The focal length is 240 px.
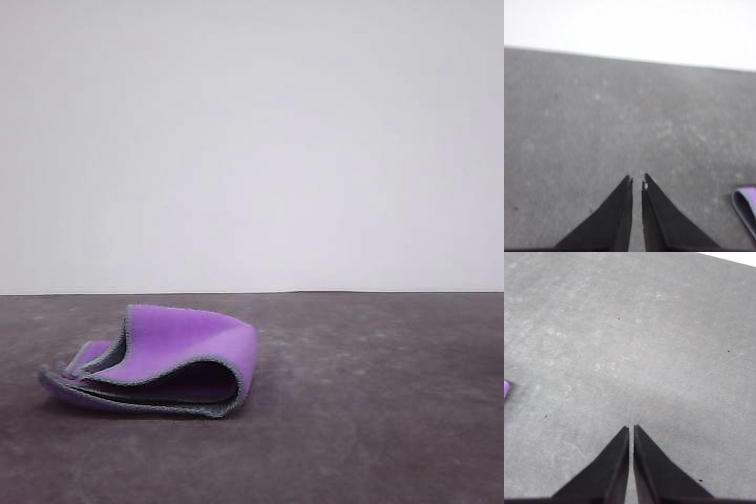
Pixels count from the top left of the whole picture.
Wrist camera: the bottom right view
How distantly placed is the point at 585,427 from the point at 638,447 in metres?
0.284

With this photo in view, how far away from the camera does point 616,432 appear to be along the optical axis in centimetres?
36.8

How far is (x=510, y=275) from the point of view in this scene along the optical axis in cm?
54.4

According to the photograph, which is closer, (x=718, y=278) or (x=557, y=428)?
(x=557, y=428)

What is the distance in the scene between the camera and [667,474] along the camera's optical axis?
0.078 meters

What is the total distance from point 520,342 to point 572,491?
17.15 inches

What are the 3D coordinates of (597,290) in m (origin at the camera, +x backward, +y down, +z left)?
(-0.531, -0.196, 0.073)

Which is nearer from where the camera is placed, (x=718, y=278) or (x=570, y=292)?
(x=570, y=292)

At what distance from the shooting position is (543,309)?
495mm

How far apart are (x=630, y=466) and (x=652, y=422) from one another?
0.884ft

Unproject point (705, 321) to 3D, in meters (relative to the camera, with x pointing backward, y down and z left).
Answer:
(-0.497, -0.118, -0.158)

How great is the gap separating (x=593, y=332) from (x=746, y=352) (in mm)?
299

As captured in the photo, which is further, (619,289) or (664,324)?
(619,289)

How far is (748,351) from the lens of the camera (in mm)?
461

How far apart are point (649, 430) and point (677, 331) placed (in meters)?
0.216

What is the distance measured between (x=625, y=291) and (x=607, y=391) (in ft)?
0.840

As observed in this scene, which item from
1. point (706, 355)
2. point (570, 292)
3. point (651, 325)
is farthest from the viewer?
point (570, 292)

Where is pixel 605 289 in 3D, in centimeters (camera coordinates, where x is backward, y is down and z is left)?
(-53.4, -20.0, 5.5)

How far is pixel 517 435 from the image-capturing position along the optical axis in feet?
1.181

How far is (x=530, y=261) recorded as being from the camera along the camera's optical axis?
573 mm

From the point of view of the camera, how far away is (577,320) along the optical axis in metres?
0.484

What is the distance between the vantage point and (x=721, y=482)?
0.339 metres

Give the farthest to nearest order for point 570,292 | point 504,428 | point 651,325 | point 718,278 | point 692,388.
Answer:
1. point 718,278
2. point 570,292
3. point 651,325
4. point 692,388
5. point 504,428
